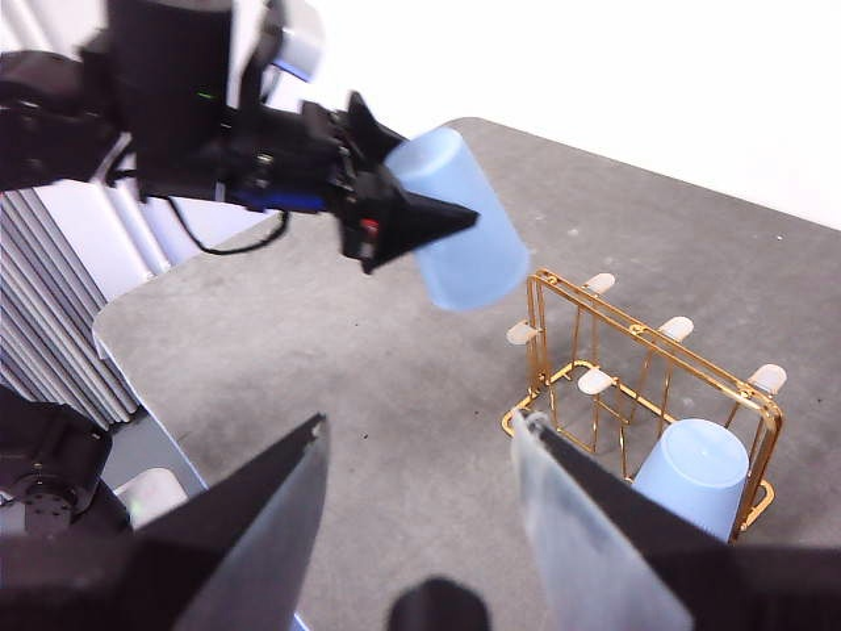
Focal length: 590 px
Please tell me how far I should go up or down in the gripper's frame to center on the racked cup. Report lengths in centimetres. Reply in plain English.
16.8 centimetres down.

need to line the fingers up with the racked cup, which way, left or right? Reply in plain English.
Confirmed: right.

Give the along-axis distance from the fingertip plane to the racked cup. Report lengths in centimetres. Reply in plain English.
Looks like 21.1 centimetres.

